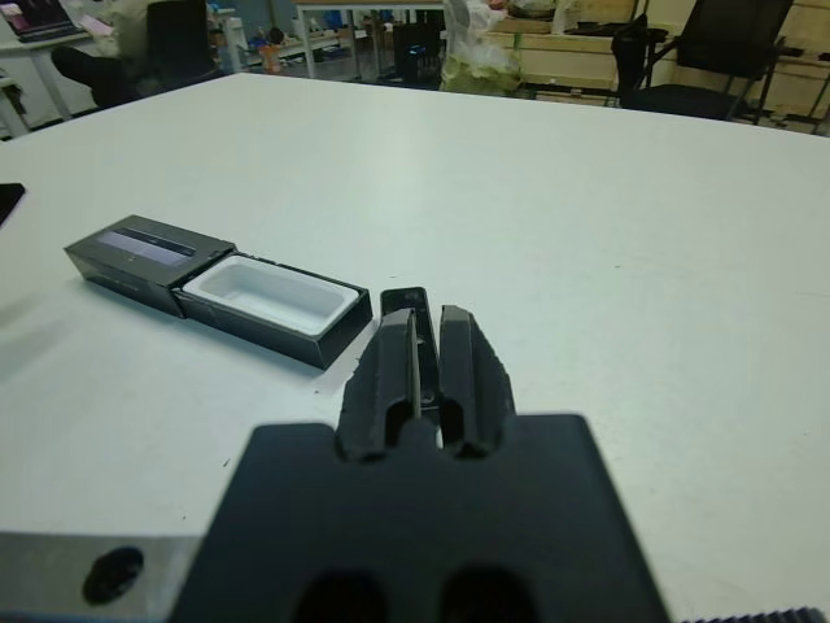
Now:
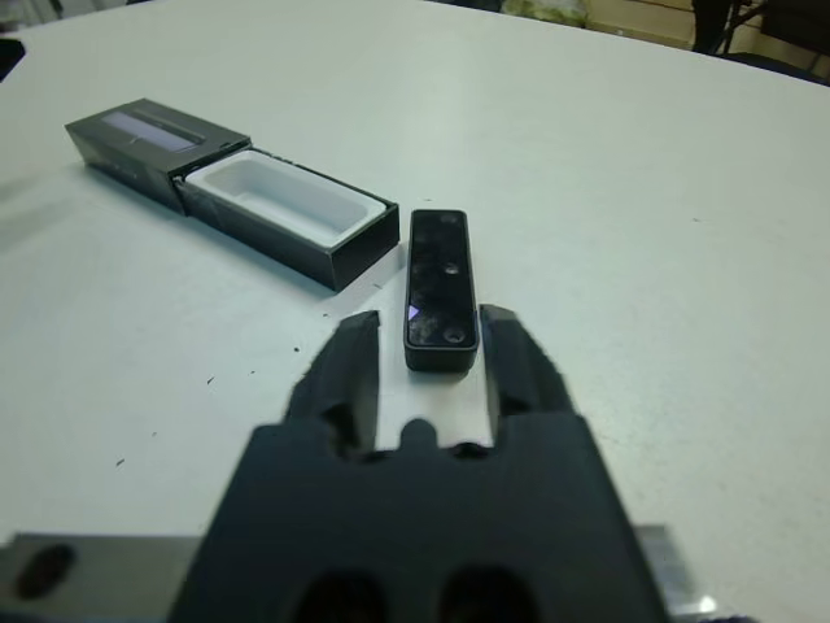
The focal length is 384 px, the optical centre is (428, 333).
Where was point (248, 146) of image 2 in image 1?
[234, 251]
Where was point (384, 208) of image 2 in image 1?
[357, 294]
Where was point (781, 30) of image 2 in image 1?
[695, 59]
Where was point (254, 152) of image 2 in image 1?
[240, 257]
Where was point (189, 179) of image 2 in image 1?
[187, 289]
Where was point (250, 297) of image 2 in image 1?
[251, 385]
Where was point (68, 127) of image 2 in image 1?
[67, 250]
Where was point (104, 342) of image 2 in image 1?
[128, 442]
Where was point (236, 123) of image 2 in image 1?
[218, 230]
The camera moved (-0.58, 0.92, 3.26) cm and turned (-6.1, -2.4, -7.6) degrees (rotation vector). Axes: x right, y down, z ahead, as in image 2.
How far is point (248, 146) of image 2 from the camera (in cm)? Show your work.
Match in image 1: (234, 251)
Lens distortion: small
Without the rotation = (234, 251) rotated by (6.1, 2.4, 7.6) degrees = (263, 185)
Shift in y = 185 - 146 = 39 px
Pixels from centre = 185 - 333 = -148 px
Depth = (focal length * move down - pixels from centre * move ahead) / shift = (384 * 0.92 - (-148) * 3.26) / 39 = (353.28 - (-482.48)) / 39 = 835.76 / 39 = 21.4 cm
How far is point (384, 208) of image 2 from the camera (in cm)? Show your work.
Match in image 1: (357, 294)
Lens distortion: small
Without the rotation = (357, 294) rotated by (6.1, 2.4, 7.6) degrees = (381, 244)
Shift in y = 244 - 208 = 36 px
Pixels from centre = 244 - 333 = -89 px
Depth = (focal length * move down - pixels from centre * move ahead) / shift = (384 * 0.92 - (-89) * 3.26) / 36 = (353.28 - (-290.14)) / 36 = 643.42 / 36 = 17.9 cm
